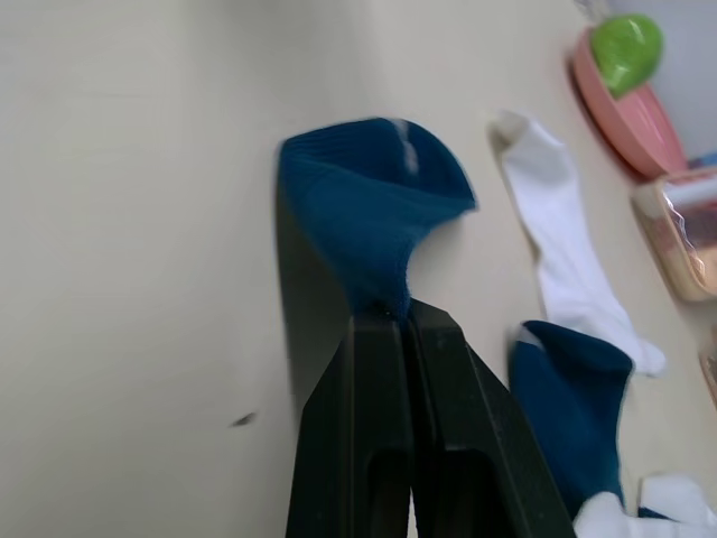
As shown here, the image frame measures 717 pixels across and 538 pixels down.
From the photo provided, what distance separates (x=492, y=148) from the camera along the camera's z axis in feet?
0.917

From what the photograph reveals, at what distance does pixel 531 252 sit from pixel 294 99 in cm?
16.7

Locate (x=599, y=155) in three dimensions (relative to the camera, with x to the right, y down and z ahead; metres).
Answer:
(0.224, -0.105, 0.400)

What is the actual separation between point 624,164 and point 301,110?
384mm

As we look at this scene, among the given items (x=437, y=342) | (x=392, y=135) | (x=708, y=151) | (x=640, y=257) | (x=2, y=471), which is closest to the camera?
(x=437, y=342)

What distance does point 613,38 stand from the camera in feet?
1.353

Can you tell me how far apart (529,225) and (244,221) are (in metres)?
0.191

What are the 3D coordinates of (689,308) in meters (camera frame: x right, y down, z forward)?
(0.308, 0.037, 0.399)

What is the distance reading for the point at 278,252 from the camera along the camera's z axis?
0.155m

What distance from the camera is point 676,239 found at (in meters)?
0.384

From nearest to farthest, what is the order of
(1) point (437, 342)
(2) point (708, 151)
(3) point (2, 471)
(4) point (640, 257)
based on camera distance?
(1) point (437, 342), (3) point (2, 471), (4) point (640, 257), (2) point (708, 151)

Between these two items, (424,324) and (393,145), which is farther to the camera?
(393,145)

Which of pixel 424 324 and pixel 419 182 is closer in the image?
pixel 424 324

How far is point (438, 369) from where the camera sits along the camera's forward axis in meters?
0.067

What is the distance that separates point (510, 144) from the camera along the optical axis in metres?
0.289

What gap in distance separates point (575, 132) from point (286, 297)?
0.344m

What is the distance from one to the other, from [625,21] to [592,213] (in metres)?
0.216

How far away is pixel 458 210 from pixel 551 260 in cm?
9.9

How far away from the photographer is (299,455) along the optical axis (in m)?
0.062

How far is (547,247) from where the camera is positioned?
273 millimetres

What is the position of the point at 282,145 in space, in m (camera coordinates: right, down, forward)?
(-0.030, -0.049, 0.174)

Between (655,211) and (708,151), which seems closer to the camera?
(655,211)

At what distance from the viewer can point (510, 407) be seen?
0.064 metres
